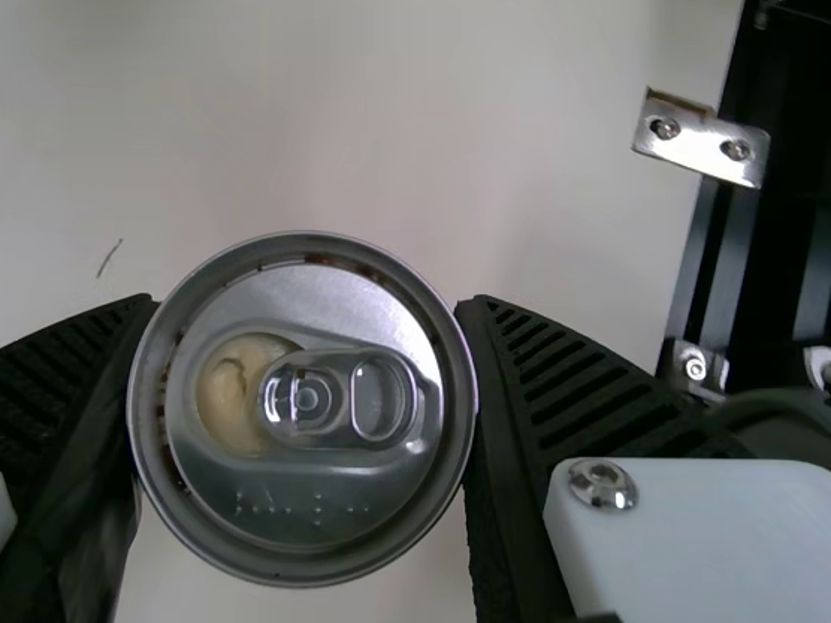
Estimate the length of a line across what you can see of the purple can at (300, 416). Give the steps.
Real span ≈ 5.9 cm
Edges: (283, 586), (319, 233)
Apparent span = √((319 - 283)² + (586 - 233)²) = 355 px
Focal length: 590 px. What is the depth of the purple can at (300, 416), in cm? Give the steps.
Depth = focal length × real span / apparent span = 590 × 5.9 / 355 = 9.8 cm
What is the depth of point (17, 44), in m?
0.317
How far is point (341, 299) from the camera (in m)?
0.106
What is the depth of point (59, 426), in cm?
8.5
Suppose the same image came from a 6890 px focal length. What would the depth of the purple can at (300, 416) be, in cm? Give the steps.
Depth = focal length × real span / apparent span = 6890 × 5.9 / 355 = 114.5 cm
